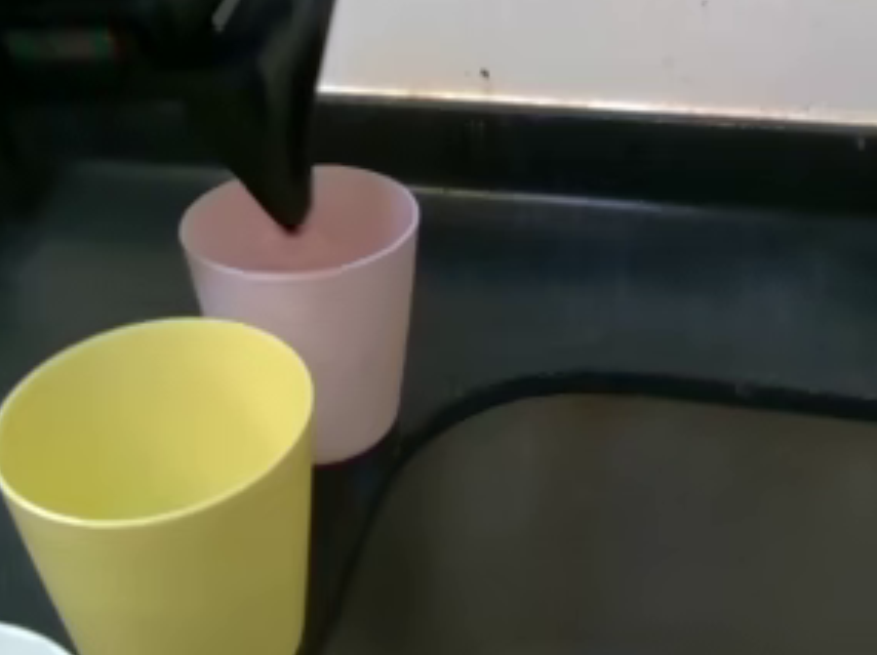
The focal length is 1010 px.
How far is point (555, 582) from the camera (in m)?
0.293
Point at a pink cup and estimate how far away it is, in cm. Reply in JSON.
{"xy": [312, 284], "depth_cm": 30.1}
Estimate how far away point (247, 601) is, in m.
0.239
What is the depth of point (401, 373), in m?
0.349
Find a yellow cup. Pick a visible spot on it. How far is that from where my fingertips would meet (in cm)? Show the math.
Where the fingertips would meet: pixel (438, 554), depth ≈ 9.7 cm
Yellow cup: pixel (149, 435), depth ≈ 28.0 cm
Forward = object depth − fingertip depth = 28.0 − 9.7 = 18.3 cm
Right of the fingertips ≈ -8.0 cm
Down from the fingertips ≈ 3.2 cm
Straight-line distance = √(forward² + right² + down²) = √(18.3² + (-8.0)² + 3.2²) = 20.2 cm
